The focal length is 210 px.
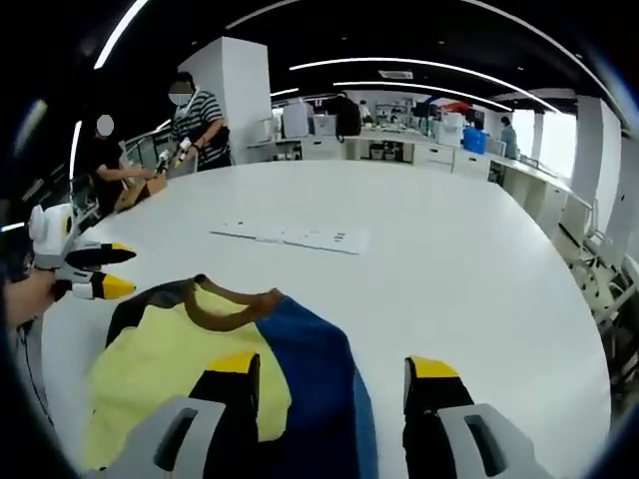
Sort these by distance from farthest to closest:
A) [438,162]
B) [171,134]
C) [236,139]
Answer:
[236,139], [438,162], [171,134]

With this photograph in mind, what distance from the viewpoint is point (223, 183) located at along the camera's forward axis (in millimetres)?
684

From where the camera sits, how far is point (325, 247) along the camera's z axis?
30.8 cm

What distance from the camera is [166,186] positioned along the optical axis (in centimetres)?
88.6

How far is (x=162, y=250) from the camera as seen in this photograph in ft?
1.127

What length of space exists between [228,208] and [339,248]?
0.332m

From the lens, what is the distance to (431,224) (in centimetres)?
35.2

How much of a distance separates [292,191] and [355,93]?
19.373 ft

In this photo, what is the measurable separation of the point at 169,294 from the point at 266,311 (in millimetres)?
160

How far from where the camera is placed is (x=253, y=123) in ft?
7.529

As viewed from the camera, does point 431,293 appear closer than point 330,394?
No

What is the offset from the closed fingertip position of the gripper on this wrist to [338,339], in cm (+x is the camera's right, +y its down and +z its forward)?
(-0.2, 1.6, 4.8)

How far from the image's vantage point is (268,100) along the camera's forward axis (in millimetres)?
2419

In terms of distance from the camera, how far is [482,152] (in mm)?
1554

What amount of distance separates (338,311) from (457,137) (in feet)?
7.066

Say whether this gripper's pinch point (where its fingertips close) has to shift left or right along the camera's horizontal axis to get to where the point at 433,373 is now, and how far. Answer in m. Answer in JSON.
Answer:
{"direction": "right", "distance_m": 0.035}

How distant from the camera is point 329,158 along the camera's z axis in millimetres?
2000

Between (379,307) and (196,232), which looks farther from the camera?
(196,232)

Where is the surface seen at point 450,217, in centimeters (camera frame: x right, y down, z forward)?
(24.9, -8.5, 37.3)

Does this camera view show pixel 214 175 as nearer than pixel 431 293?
No

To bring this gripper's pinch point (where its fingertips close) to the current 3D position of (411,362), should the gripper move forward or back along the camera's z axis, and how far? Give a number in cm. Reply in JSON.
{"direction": "back", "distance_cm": 4.2}

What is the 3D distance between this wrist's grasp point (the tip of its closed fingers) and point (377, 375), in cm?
6.2

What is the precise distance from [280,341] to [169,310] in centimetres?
16.4

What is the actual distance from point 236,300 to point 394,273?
0.639 ft

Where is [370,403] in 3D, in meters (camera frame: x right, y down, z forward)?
(0.034, 0.114, 0.136)

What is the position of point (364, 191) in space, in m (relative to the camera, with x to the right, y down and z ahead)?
(0.089, -0.163, 0.488)

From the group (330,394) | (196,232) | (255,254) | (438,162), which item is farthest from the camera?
(438,162)
